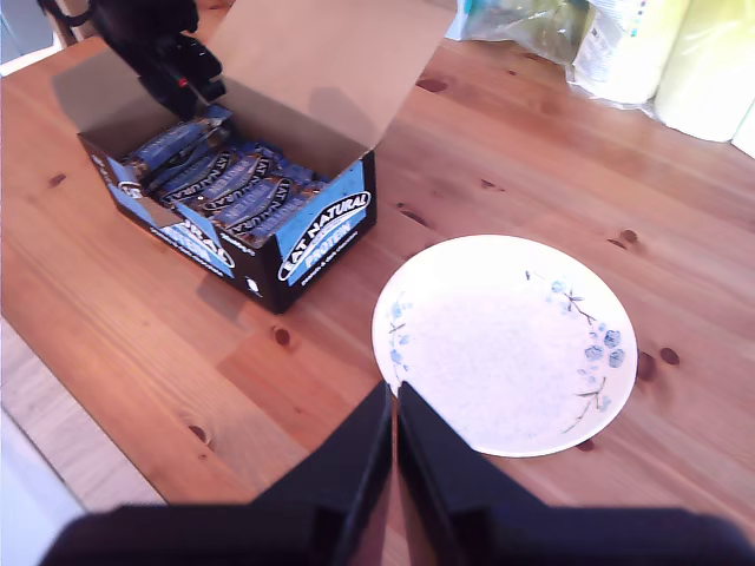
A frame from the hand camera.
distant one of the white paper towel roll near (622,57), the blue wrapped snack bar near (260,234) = the white paper towel roll
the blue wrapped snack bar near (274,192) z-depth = 52.4 centimeters
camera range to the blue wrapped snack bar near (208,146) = 55.7 centimeters
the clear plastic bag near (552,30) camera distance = 66.5 centimeters
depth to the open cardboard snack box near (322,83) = 48.3 centimeters
